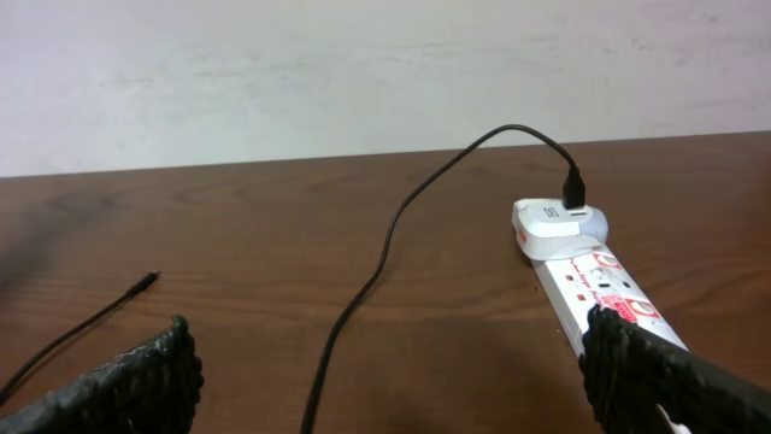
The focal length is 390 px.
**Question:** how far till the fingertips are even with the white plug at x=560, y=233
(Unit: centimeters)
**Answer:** ~21.1 centimeters

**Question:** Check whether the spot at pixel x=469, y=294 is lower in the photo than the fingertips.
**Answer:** No

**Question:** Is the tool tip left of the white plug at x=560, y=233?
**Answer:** Yes

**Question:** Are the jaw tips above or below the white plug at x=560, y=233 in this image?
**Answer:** Below

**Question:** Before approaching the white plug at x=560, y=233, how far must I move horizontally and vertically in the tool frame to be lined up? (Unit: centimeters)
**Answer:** Right: 14.4 centimeters and down: 7.4 centimeters

